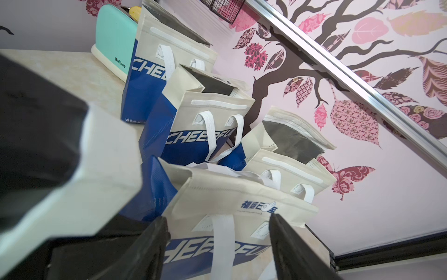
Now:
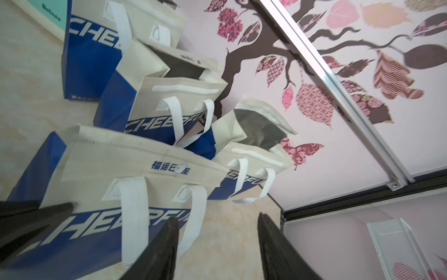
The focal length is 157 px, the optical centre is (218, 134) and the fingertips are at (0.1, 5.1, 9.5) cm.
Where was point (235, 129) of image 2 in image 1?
[265, 140]
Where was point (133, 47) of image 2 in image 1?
[176, 72]
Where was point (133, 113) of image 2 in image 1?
[174, 126]
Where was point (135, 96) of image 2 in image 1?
[176, 113]
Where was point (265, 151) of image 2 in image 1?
[299, 163]
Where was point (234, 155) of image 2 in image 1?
[265, 166]
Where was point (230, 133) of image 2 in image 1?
[259, 144]
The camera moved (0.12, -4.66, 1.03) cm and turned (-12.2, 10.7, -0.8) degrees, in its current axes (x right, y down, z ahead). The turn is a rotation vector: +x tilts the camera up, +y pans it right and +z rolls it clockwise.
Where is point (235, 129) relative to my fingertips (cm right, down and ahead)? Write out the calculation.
Same point in image 1: (265, 140)
Lens distortion: small
Corrected for the turn = (265, 140) rotated by (12.2, -10.7, 0.8) degrees = (235, 107)
Disparity in y = 107 - 129 = -22 px
Pixels from centre = 107 - 134 = -27 px
Depth = (focal length * move down - pixels from centre * move ahead) / disparity = (157 * (-4.66) - (-27) * 1.03) / (-22) = (-731.62 - (-27.81)) / (-22) = -703.81 / (-22) = 32.0 cm
Right of the camera ~ 3.7 cm
Down from the camera ~ -1.0 cm
From the fingertips = (right, down, depth) - fingertips = (3.7, -1.0, 32.0) - (0.1, 5.1, 9.5) = (3.6, -6.1, 22.5) cm
If I closed now, would that point be between the fingertips? no
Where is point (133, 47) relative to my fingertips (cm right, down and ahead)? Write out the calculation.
Same point in image 1: (176, 72)
Lens distortion: small
Corrected for the turn = (176, 72) rotated by (12.2, -10.7, 0.8) degrees = (136, 21)
Disparity in y = 21 - 47 = -26 px
Pixels from centre = 21 - 134 = -113 px
Depth = (focal length * move down - pixels from centre * move ahead) / disparity = (157 * (-4.66) - (-113) * 1.03) / (-26) = (-731.62 - (-116.39)) / (-26) = -615.23 / (-26) = 23.7 cm
Right of the camera ~ -12.7 cm
Down from the camera ~ -12.2 cm
From the fingertips = (right, down, depth) - fingertips = (-12.7, -12.2, 23.7) - (0.1, 5.1, 9.5) = (-12.8, -17.3, 14.2) cm
If I closed now, would that point be between the fingertips? no
